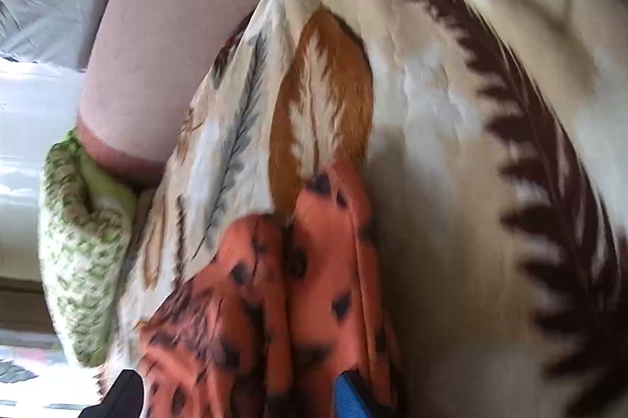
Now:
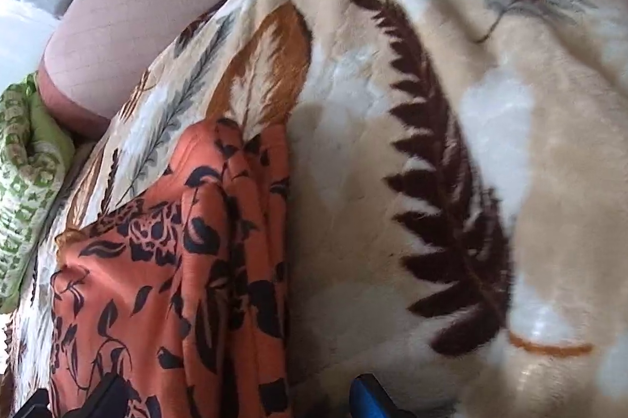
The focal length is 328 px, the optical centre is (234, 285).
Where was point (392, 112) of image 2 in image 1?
[487, 128]
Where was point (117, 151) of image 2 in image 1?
[181, 198]
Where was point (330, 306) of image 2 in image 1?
[456, 374]
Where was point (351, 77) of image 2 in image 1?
[427, 87]
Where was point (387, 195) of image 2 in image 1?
[504, 236]
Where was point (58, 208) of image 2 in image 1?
[132, 260]
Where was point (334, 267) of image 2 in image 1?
[457, 328]
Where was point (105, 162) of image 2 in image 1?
[170, 210]
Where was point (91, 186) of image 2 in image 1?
[161, 238]
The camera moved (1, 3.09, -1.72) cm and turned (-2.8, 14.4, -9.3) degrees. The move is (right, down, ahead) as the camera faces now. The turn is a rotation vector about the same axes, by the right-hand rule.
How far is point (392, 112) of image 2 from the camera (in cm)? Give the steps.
Same point in image 1: (487, 128)
Lens distortion: too large to triangulate
Depth ≈ 13.2 cm
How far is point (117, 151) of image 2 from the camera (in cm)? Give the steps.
Same point in image 1: (181, 198)
Lens distortion: too large to triangulate
Depth ≈ 40.6 cm
